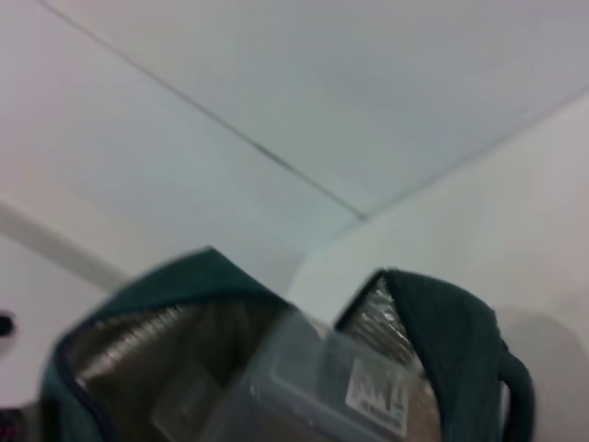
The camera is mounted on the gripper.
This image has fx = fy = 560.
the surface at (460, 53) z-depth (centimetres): 38.8
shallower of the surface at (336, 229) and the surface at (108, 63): surface at (108, 63)
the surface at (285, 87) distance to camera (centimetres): 47.3
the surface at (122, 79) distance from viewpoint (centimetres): 54.8
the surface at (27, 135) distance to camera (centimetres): 73.4
